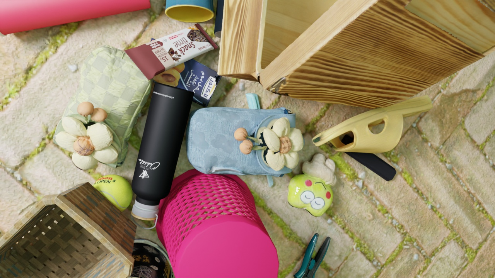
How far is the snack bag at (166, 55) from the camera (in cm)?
55.9
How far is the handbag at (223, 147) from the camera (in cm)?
58.1
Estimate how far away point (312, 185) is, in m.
0.643
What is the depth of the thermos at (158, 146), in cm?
55.7
